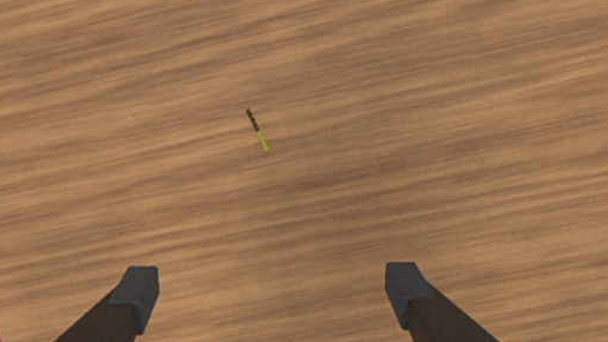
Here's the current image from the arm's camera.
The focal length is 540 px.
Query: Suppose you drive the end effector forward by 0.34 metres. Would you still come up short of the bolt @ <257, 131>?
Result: No
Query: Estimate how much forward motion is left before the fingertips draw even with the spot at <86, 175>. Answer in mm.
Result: 183 millimetres
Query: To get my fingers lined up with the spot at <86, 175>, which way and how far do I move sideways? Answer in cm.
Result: Left by 11.2 centimetres
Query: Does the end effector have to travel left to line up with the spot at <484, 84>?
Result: No
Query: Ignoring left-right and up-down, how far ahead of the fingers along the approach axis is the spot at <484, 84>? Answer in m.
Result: 0.174 metres
